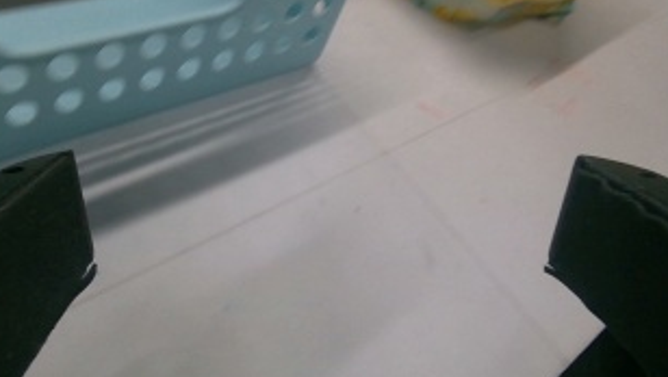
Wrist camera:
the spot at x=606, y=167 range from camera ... 0.082 metres
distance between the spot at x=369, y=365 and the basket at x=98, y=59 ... 0.133 metres
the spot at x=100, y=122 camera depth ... 0.169 metres
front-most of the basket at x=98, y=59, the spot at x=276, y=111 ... The basket at x=98, y=59
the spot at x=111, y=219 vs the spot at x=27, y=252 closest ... The spot at x=27, y=252
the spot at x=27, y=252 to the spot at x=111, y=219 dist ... 0.096 metres
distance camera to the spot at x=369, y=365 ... 0.156 metres
